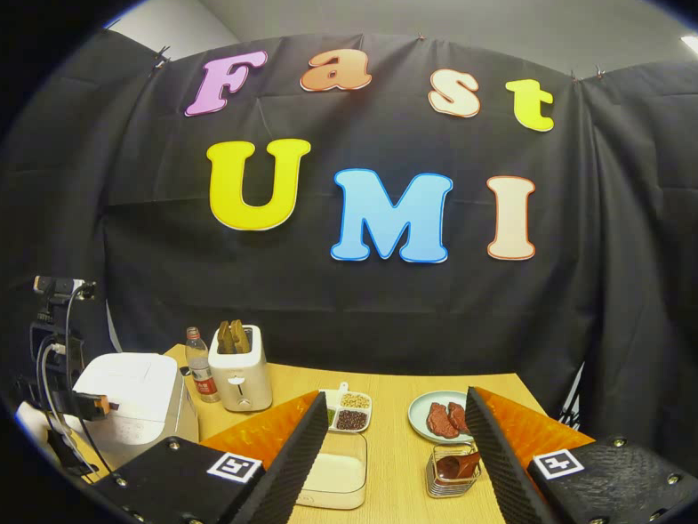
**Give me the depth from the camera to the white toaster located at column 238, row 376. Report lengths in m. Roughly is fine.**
~0.51 meters

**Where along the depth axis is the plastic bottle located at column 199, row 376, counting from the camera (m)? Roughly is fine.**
~0.53 meters

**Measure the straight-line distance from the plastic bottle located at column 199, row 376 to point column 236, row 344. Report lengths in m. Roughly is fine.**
~0.13 meters

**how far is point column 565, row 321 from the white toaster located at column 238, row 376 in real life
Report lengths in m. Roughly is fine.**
~0.96 meters

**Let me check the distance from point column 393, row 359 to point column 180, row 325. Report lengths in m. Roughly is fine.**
~0.74 meters

